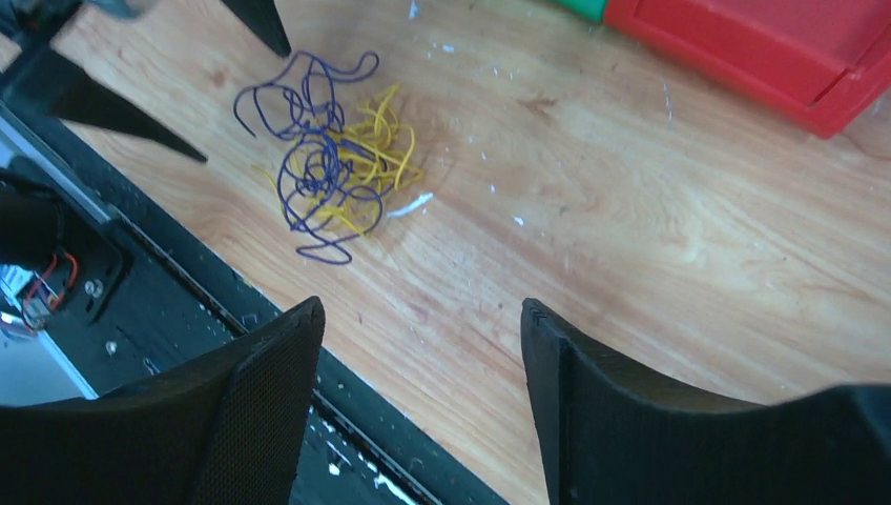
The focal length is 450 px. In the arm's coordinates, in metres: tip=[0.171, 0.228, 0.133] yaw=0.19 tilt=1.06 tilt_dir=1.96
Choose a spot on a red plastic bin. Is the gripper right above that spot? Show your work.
Red plastic bin: at (800, 52)
Going straight down, the gripper lands at: (502, 314)
Offset right in the picture ≈ 0.141 m
Offset up in the picture ≈ 0.107 m
Picture right, in the arm's axes = (cos(yaw), sin(yaw)) = (cos(0.19), sin(0.19)) = (0.982, 0.189)
Picture up, in the arm's axes = (-sin(yaw), cos(yaw)) = (-0.189, 0.982)
Move = offset right * picture right + offset up * picture up = 0.141 * (0.982, 0.189) + 0.107 * (-0.189, 0.982) = (0.118, 0.132) m
Target = tip + move = (0.171, 0.228) + (0.118, 0.132) = (0.289, 0.360) m
Length of the move = sqrt(0.118^2 + 0.132^2) = 0.177 m
Lined up (within 0.02 m)? 0.177 >= 0.02, so no
